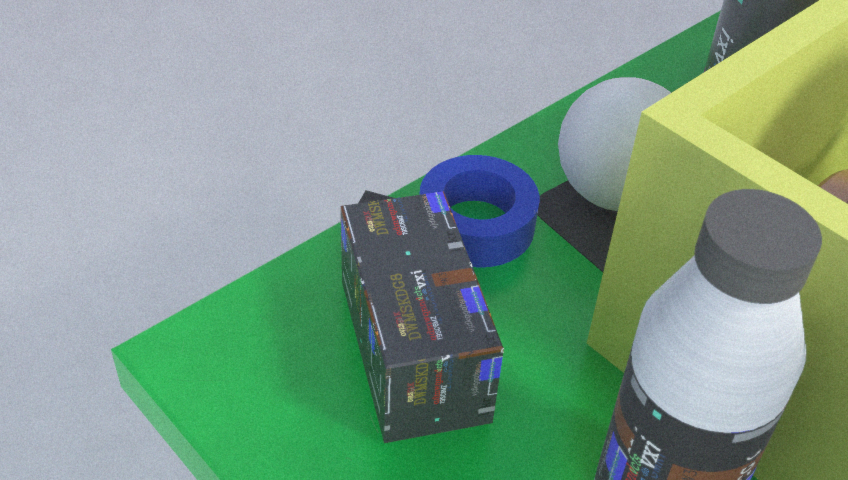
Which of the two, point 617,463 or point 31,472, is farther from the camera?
point 31,472

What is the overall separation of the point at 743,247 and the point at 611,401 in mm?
155

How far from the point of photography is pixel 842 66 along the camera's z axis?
41.5 cm

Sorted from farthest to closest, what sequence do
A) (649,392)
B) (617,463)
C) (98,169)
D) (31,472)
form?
(98,169), (31,472), (617,463), (649,392)

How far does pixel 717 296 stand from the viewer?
0.280 metres

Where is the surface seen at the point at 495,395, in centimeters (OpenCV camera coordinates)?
(2.6, 5.7, 38.8)

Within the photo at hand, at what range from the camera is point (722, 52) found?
0.517 metres

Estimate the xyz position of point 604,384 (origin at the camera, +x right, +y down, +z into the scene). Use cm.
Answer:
(7.1, 5.7, 41.7)

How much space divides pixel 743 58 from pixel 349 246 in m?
0.160

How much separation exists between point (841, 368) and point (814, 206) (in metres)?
0.055

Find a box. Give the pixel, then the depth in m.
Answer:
(419, 317), 0.376 m

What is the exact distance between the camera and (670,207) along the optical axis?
35.6 cm

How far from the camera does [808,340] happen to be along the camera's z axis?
1.105ft

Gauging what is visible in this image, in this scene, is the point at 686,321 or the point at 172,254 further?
the point at 172,254

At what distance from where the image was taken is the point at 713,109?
13.78 inches

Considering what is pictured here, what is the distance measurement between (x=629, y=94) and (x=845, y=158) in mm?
118

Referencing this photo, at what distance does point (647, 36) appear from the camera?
1.651 meters

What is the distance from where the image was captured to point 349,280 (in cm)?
42.2
